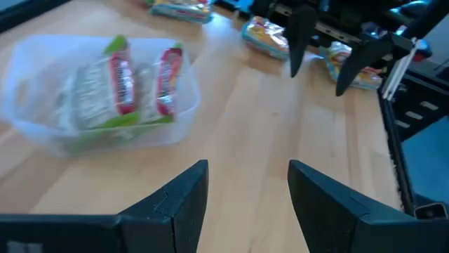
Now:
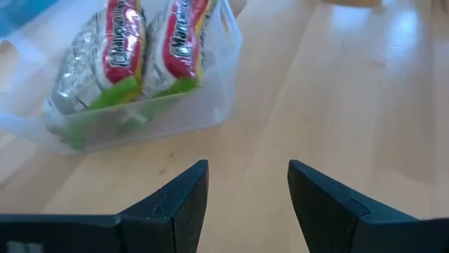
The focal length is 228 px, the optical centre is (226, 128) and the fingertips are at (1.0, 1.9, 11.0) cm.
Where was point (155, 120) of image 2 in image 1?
[137, 137]
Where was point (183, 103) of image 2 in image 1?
[159, 129]
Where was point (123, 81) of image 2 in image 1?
[129, 114]
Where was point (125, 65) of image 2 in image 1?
[131, 103]
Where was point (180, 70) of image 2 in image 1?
[167, 111]
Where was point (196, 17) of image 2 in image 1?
[171, 75]
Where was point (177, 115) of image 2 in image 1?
[150, 134]
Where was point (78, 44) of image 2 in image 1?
[85, 82]
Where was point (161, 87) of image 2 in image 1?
[151, 119]
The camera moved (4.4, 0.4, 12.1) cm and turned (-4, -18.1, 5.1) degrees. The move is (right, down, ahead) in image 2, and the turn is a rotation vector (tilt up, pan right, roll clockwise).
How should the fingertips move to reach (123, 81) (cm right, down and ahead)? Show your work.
Match in image 1: (129, 114)
Lens distortion: small
With the camera's turn undone = (129, 114) rotated by (4, 18.1, -5.1) degrees = (204, 105)
Disparity in x = 204 - 123 = 81 px
Pixels from centre = 204 - 226 = -22 px
Depth = (focal length * move right - pixels from centre * move ahead) / disparity = (228 * 4.4 - (-22) * 12.1) / 81 = (1003.2 - (-266.2)) / 81 = 1269.4 / 81 = 15.7 cm
Right of the camera = (x - centre x) * depth / focal length = (123 - 226) * 15.7 / 228 = -7.1 cm
Down from the camera = (y - centre y) * depth / focal length = (81 - 128) * 15.7 / 228 = -3.2 cm
Offset = (right, down, depth) - fingertips = (-7.1, -3.2, 15.7) - (1.0, 1.9, 11.0) = (-8.1, -5.1, 4.7) cm
Between the fingers? no
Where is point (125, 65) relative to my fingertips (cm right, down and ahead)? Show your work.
Match in image 1: (131, 103)
Lens distortion: small
With the camera's turn undone = (131, 103) rotated by (4, 18.1, -5.1) degrees = (205, 94)
Disparity in x = 205 - 125 = 80 px
Pixels from centre = 205 - 226 = -21 px
Depth = (focal length * move right - pixels from centre * move ahead) / disparity = (228 * 4.4 - (-21) * 12.1) / 80 = (1003.2 - (-254.1)) / 80 = 1257.3 / 80 = 15.7 cm
Right of the camera = (x - centre x) * depth / focal length = (125 - 226) * 15.7 / 228 = -7.0 cm
Down from the camera = (y - centre y) * depth / focal length = (65 - 128) * 15.7 / 228 = -4.3 cm
Offset = (right, down, depth) - fingertips = (-7.0, -4.3, 15.7) - (1.0, 1.9, 11.0) = (-8.0, -6.2, 4.7) cm
Between the fingers? no
